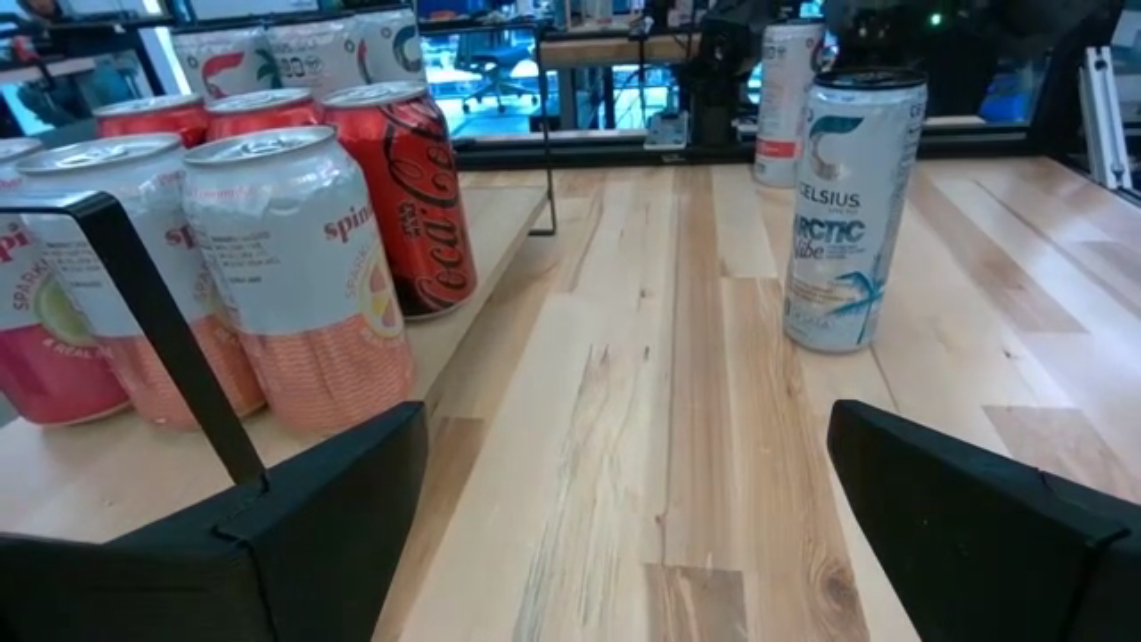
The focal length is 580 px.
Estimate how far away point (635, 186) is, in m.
0.671
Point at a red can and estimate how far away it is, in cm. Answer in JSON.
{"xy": [164, 115], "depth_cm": 29.6}
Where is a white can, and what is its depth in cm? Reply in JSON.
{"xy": [394, 54], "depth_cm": 38.7}
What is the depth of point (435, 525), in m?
0.283
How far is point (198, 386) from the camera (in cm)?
17.0
